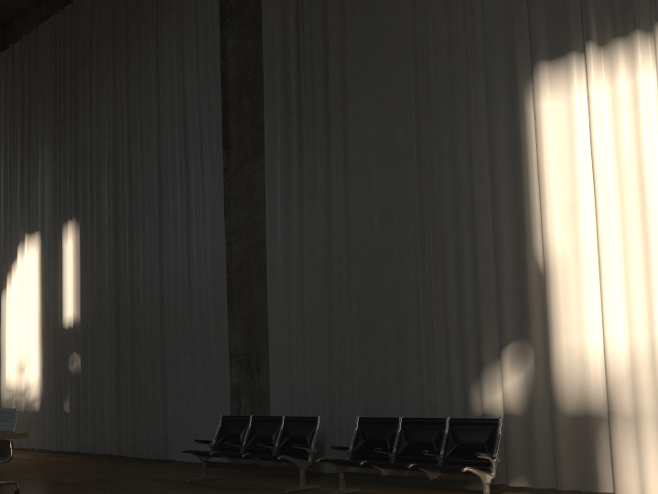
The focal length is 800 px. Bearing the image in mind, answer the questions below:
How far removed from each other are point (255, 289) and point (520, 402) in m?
4.53

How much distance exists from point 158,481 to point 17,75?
10633 millimetres

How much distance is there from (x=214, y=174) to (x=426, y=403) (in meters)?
5.12

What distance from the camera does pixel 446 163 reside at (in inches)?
368

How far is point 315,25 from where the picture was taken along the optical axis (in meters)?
11.1

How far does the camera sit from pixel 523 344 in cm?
842

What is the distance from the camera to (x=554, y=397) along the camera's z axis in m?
8.06

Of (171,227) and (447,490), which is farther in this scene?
(171,227)

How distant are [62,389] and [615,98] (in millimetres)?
11097

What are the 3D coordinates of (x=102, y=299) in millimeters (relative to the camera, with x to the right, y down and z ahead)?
(-4027, 924, 14086)

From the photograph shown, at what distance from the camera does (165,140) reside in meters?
13.2

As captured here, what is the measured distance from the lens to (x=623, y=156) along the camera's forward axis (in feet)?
26.1

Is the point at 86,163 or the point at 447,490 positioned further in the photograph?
the point at 86,163

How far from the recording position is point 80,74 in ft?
50.0

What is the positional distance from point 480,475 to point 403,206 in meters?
3.53

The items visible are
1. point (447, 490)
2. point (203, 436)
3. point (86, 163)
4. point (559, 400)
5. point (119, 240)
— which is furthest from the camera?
point (86, 163)

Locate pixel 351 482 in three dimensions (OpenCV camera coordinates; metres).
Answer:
(0.28, 2.86, 9.60)

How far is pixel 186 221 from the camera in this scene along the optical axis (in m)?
12.6

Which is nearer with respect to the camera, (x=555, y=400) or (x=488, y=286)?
(x=555, y=400)

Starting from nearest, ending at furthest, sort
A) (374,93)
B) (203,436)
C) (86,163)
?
(374,93) → (203,436) → (86,163)

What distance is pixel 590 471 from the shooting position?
779 centimetres

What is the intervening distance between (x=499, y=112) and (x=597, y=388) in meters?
3.09

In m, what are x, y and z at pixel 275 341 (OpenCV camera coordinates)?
(-0.74, 1.30, 10.97)
